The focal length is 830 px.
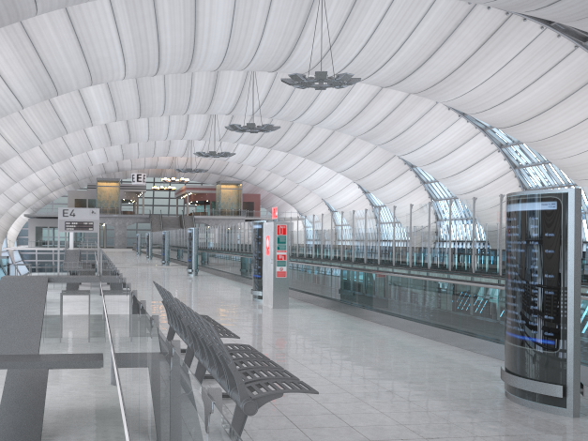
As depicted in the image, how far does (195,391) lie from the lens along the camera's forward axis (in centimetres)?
222

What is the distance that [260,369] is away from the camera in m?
6.20

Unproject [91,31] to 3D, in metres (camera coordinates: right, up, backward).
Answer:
(-10.39, 9.69, -42.30)

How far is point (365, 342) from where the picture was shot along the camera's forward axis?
1172cm

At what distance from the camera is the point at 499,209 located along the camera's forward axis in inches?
542

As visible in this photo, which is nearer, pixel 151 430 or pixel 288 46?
pixel 151 430

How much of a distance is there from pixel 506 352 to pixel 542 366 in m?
0.62

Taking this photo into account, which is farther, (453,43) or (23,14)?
(453,43)

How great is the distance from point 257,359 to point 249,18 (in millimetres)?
39371

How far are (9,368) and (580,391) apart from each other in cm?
1917

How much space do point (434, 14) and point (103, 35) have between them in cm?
1755

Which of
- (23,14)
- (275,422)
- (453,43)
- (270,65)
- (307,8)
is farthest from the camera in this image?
(270,65)

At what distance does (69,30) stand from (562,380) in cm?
3885

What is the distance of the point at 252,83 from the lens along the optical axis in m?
63.1

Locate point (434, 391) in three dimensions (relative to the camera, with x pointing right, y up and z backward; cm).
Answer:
(134, -164, -800)

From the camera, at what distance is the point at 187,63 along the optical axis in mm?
48129

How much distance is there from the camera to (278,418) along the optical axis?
6.64 meters

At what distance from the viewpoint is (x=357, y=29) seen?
46015mm

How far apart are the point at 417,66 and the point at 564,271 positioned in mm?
43616

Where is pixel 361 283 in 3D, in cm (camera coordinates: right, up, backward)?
(127, -119, -1575)

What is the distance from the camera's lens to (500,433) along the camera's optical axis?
20.7ft

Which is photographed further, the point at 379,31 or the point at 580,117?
the point at 580,117

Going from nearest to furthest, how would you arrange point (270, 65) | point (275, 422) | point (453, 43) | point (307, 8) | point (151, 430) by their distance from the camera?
point (151, 430), point (275, 422), point (307, 8), point (453, 43), point (270, 65)
